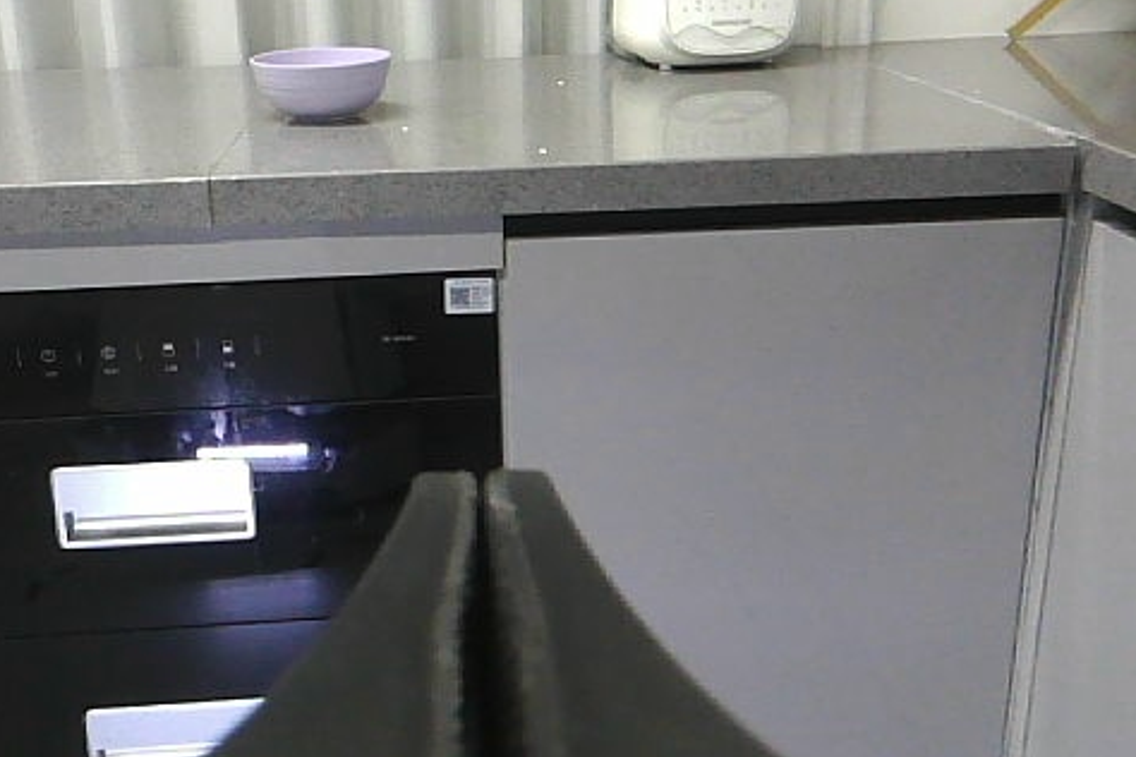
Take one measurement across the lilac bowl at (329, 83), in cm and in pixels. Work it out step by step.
True size ≈ 11.6 cm
Opposite edges: (257, 83), (382, 83)
Size in pixels = 382 - 257 = 125 px
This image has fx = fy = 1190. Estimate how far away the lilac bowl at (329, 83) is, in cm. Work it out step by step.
Depth = focal length * true size / size in pixels = 1190 * 11.6 / 125 = 110.4 cm
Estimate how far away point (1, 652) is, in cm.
105.9
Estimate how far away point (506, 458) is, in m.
1.026
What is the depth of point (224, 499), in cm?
102.6
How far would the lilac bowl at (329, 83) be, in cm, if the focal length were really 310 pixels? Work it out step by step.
Depth = focal length * true size / size in pixels = 310 * 11.6 / 125 = 28.8 cm
